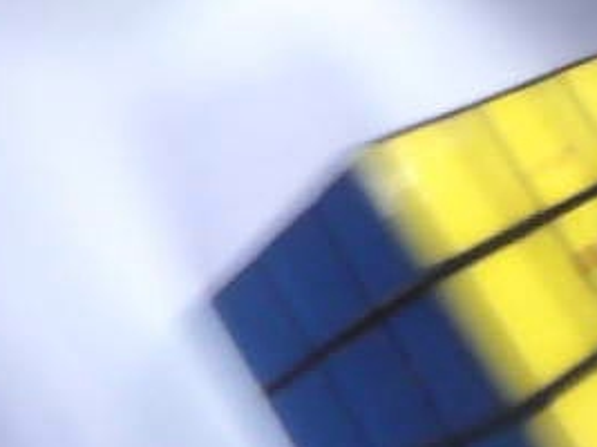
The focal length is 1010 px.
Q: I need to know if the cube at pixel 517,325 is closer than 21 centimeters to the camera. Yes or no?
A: yes
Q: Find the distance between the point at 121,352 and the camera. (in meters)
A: 0.159 meters
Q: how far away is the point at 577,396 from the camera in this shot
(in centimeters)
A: 12.4 centimeters
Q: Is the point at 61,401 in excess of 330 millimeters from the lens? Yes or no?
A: no
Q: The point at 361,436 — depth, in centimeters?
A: 14.9 centimeters
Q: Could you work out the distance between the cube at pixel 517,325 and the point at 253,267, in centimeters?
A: 4.6 centimeters
